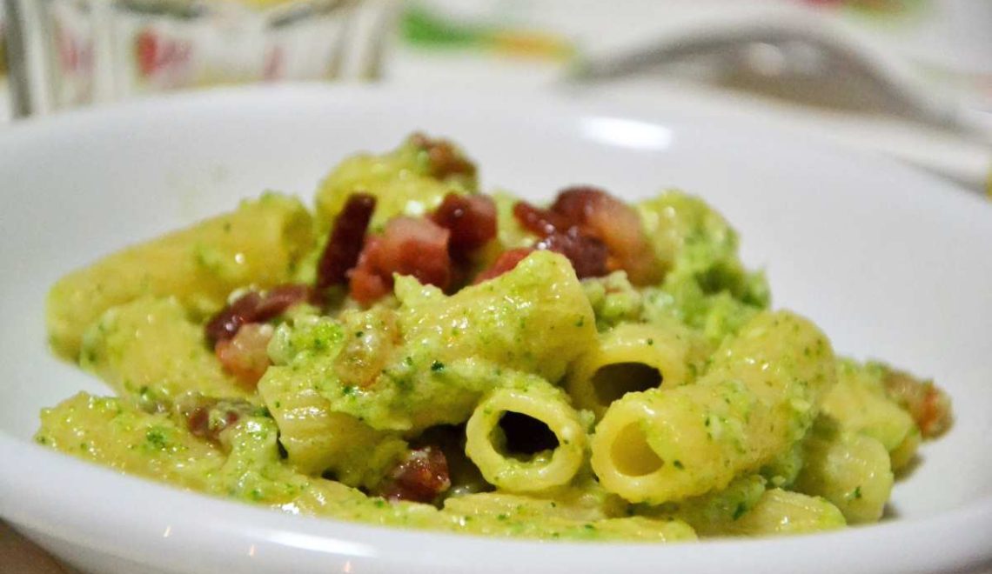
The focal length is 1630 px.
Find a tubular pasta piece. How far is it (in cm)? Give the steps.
Pixel: (540, 461)
Endpoints: (465, 433), (586, 442)
Size in the image = sqrt((586 - 465)^2 + (442 - 433)^2) = 121 px
Actual size: about 1.5 cm
Depth = focal length * actual size / size in the image = 1630 * 1.5 / 121 = 20.2 cm
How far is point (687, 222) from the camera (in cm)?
25.3
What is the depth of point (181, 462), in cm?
20.5
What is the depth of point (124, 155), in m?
0.28
